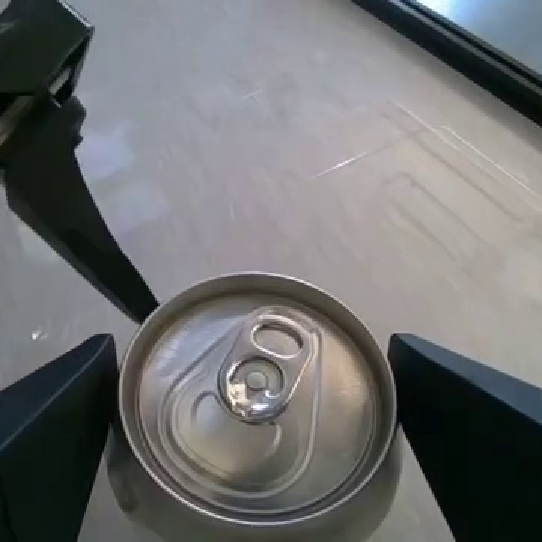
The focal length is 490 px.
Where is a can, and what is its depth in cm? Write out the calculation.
Position in the image: (255, 438)
Edge pixels: (119, 407), (395, 407)
Span in pixels = 395 − 119 = 276 px
Physical span ≈ 5.5 cm
Distance = focal length × physical span ÷ span in pixels = 490 × 5.5 ÷ 276 = 9.8 cm
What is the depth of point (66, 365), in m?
0.09
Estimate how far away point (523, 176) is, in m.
0.29
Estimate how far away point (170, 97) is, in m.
0.33
